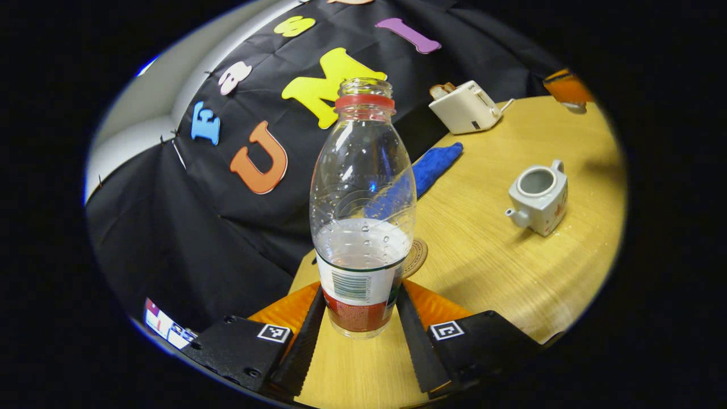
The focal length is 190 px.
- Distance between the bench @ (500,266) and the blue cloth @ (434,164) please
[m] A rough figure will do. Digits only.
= 0.37
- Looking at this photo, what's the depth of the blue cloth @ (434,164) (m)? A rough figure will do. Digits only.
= 0.45
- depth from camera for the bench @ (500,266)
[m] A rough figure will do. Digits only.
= 0.15
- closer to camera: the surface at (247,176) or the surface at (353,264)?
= surface at (353,264)
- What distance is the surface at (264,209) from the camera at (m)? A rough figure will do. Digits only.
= 0.71
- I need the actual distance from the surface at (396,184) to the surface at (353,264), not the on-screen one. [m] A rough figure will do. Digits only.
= 0.05
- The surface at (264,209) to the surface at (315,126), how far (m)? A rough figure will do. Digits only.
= 0.45
